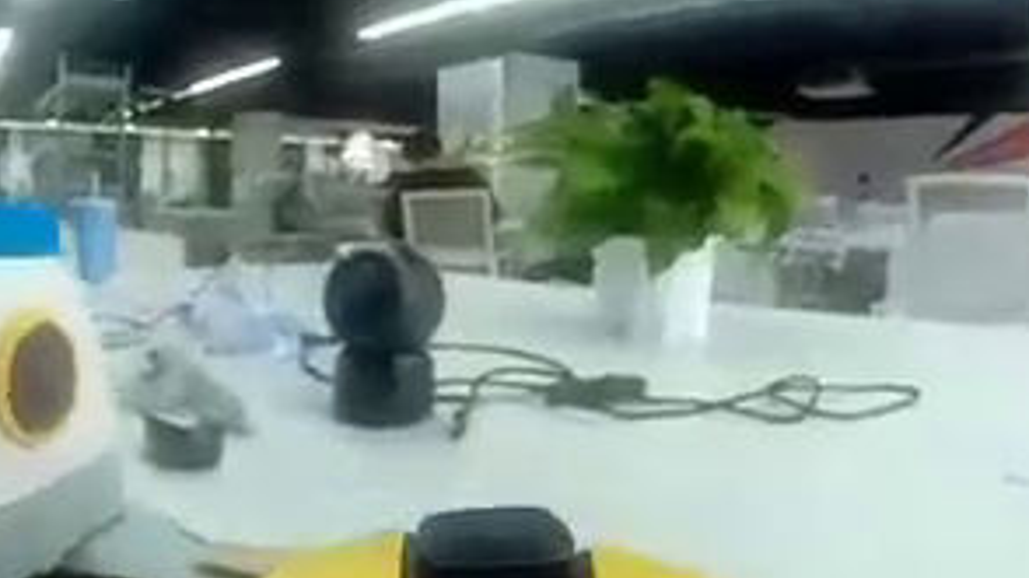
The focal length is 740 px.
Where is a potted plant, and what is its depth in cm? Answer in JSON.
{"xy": [670, 169], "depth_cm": 81.9}
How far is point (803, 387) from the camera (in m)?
0.63
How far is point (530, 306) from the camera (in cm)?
116.5
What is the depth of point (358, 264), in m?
0.55
